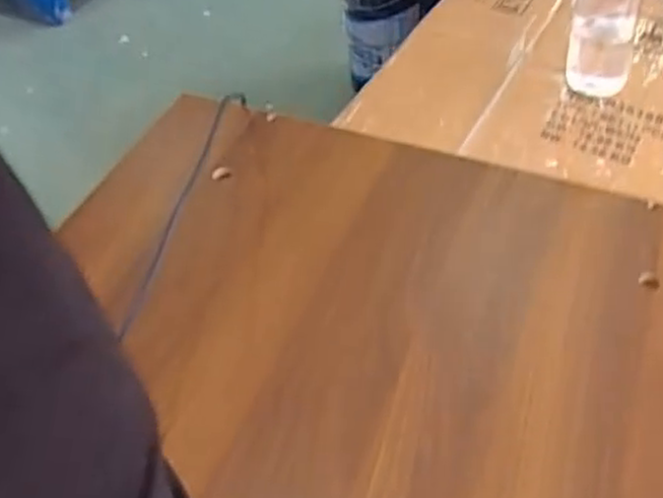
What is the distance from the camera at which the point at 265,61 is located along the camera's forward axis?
2.211m

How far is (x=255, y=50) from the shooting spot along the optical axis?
223.1 cm

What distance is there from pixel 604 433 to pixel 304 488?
175 mm

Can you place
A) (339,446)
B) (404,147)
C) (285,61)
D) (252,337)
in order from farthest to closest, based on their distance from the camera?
1. (285,61)
2. (404,147)
3. (252,337)
4. (339,446)

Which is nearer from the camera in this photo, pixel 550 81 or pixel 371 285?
pixel 371 285

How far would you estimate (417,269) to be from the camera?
1.700 feet

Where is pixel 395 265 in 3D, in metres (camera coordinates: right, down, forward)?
(0.046, 0.011, 0.526)

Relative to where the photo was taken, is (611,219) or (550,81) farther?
(550,81)

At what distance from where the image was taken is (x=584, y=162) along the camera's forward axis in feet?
1.992

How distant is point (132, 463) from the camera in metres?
0.266

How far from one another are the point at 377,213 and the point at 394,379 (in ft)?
0.463

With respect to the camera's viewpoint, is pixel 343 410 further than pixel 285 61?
No

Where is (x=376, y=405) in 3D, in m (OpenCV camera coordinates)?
(0.028, 0.093, 0.454)

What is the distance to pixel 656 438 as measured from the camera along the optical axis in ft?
1.410

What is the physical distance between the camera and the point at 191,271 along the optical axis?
1.759 ft

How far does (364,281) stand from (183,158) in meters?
0.204

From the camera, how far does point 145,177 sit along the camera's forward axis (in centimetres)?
62.0

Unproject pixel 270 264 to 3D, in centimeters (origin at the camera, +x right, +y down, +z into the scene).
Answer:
(-4.1, 1.1, 53.7)

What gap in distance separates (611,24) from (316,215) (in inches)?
12.60

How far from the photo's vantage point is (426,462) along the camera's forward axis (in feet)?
1.379

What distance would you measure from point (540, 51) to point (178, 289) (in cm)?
42.2

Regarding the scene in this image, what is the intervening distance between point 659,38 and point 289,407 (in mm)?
512

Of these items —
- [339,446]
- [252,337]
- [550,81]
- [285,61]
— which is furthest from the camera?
[285,61]
